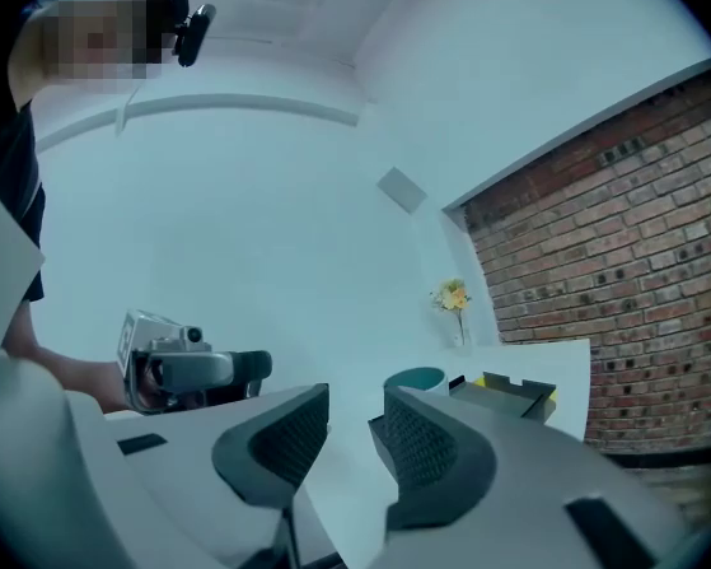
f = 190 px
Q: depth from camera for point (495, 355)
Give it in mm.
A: approximately 572 millimetres
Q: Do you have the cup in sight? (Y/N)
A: Y
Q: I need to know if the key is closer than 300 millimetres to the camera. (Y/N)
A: This image doesn't seem to have a key in it.
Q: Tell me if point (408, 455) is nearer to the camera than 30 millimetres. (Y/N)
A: N
